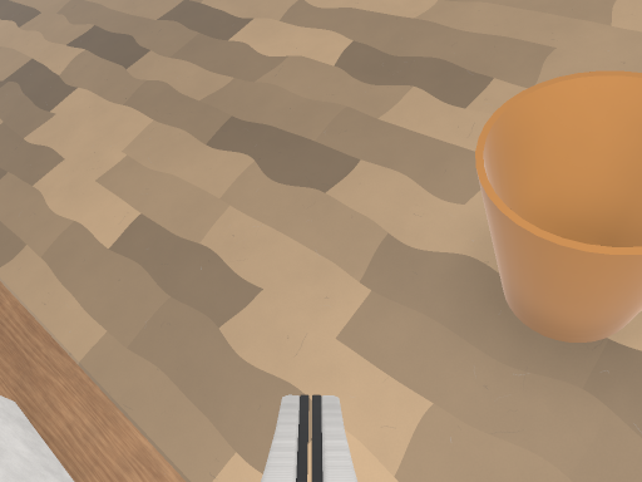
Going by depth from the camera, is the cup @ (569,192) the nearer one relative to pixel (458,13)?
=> yes
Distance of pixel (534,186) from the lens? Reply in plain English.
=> Along the camera's viewing axis, pixel (534,186) is 24.2 cm out.
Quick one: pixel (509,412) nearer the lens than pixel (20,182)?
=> yes
